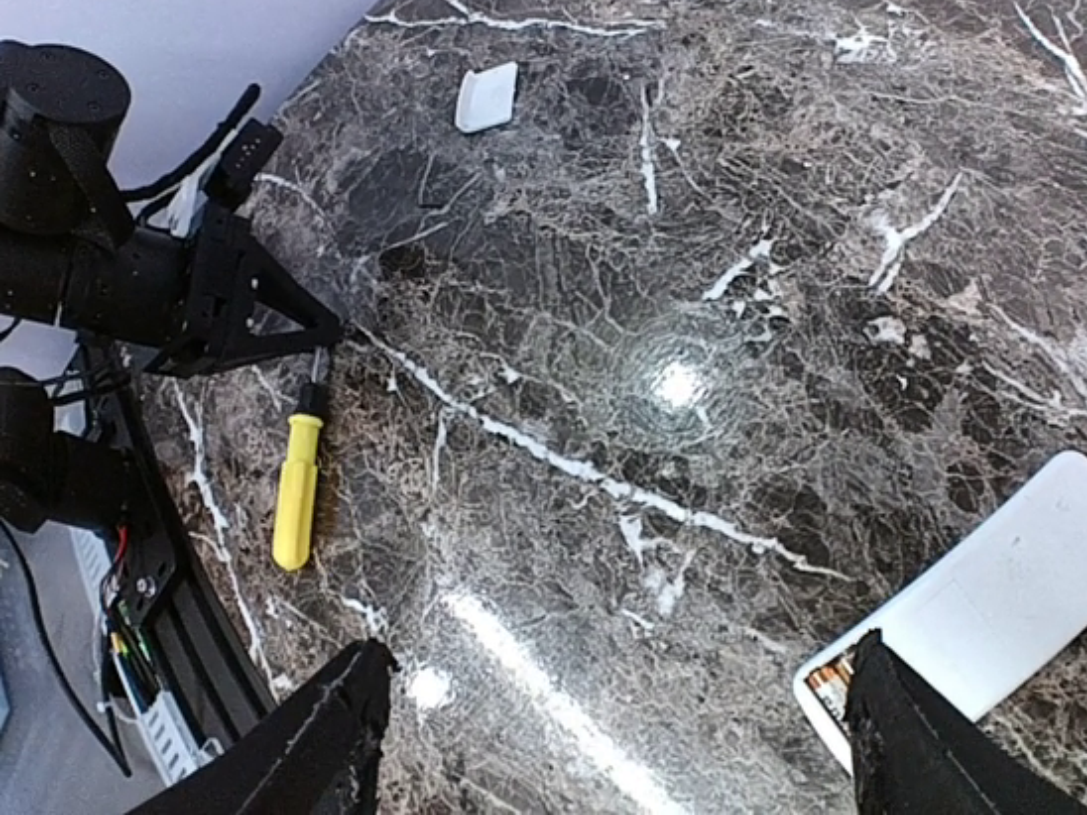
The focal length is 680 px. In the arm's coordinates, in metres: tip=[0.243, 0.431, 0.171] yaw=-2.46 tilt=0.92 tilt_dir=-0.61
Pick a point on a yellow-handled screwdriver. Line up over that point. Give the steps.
Yellow-handled screwdriver: pixel (298, 488)
Where the gripper would land: (765, 647)
Error right in the picture ≈ -0.224 m
Error up in the picture ≈ 0.070 m
Picture right, in the arm's axes = (cos(yaw), sin(yaw)) = (cos(-2.46), sin(-2.46)) = (-0.777, -0.630)
Picture up, in the arm's axes = (-sin(yaw), cos(yaw)) = (0.630, -0.777)
Move = error right × picture right + error up × picture up = -0.224 × (-0.777, -0.630) + 0.070 × (0.630, -0.777) = (0.218, 0.087) m
Target = tip + move = (0.243, 0.431) + (0.218, 0.087) = (0.461, 0.518) m
Distance to move = √(0.218² + 0.087²) = 0.235 m
Already lined up (within 0.02 m)? 0.235 ≥ 0.02, so no
